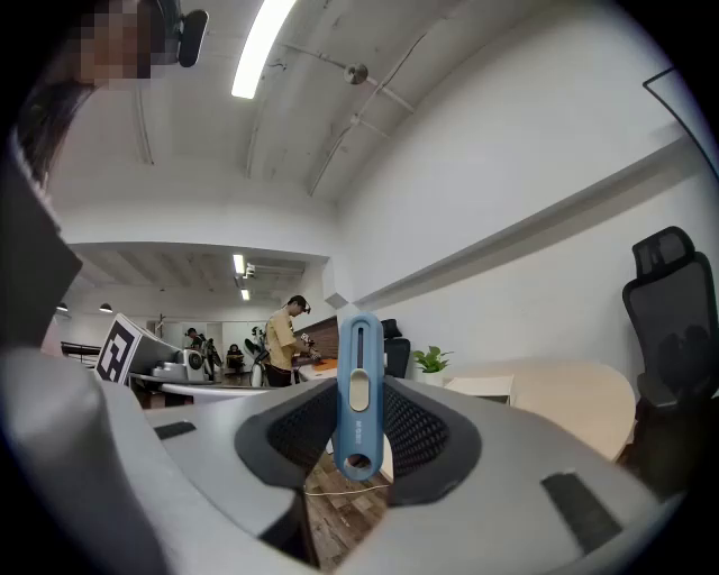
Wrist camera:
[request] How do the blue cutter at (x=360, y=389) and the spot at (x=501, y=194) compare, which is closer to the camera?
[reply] The blue cutter at (x=360, y=389)
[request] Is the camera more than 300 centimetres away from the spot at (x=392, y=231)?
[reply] No
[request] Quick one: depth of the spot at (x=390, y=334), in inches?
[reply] 61.9 inches
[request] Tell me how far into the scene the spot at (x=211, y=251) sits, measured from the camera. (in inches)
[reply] 61.6 inches
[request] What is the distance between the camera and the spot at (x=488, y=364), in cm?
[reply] 89.6 centimetres
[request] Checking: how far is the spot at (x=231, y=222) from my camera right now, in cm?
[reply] 161.8 centimetres
